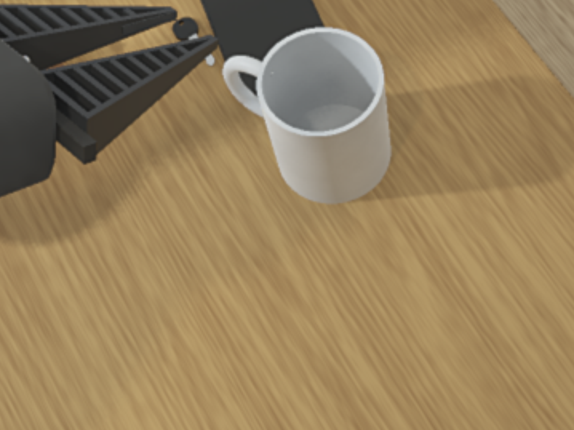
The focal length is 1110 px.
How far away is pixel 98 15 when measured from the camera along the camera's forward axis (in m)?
0.479

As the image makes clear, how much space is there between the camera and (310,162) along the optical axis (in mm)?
694

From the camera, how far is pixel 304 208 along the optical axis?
0.746m

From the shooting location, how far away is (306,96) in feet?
2.481

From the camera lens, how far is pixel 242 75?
78.8cm

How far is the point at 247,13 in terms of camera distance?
0.810 metres

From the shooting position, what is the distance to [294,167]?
71.2cm

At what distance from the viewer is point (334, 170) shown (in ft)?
2.302

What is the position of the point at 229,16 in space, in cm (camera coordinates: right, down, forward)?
(-4.1, -14.4, 81.1)

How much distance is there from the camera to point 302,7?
0.806 metres
